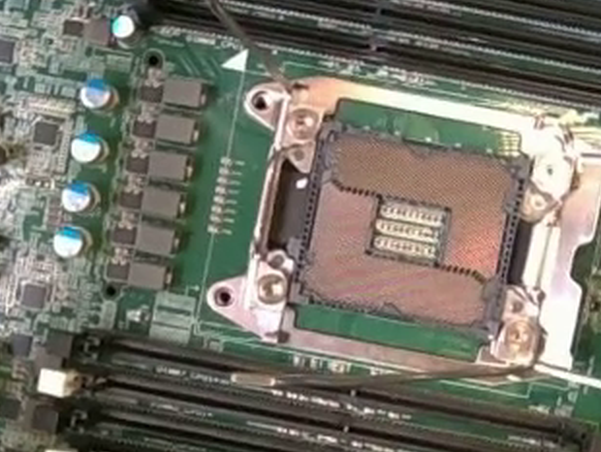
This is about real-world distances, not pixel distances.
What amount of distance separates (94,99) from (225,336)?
0.07m

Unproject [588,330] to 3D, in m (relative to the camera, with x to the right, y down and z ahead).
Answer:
(0.082, 0.030, 0.218)

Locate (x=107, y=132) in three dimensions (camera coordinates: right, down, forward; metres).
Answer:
(-0.055, -0.026, 0.218)

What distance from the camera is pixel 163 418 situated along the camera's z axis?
21.2cm

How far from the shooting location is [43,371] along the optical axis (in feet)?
0.64

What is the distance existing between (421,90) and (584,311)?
0.08m

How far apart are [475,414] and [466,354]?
17 mm

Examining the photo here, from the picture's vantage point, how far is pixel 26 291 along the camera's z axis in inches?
8.47

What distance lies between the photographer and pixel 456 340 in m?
0.22

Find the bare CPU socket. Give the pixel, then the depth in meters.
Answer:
[400,216], 0.218 meters

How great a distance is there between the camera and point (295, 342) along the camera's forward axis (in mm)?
216

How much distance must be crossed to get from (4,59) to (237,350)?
106mm

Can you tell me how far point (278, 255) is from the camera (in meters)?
0.21

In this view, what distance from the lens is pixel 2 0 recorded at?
219 millimetres

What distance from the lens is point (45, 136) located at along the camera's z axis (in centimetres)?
21.7
